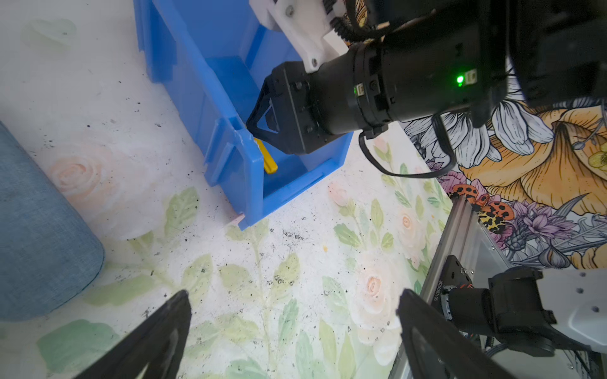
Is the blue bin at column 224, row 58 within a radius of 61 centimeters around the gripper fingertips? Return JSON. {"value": true}
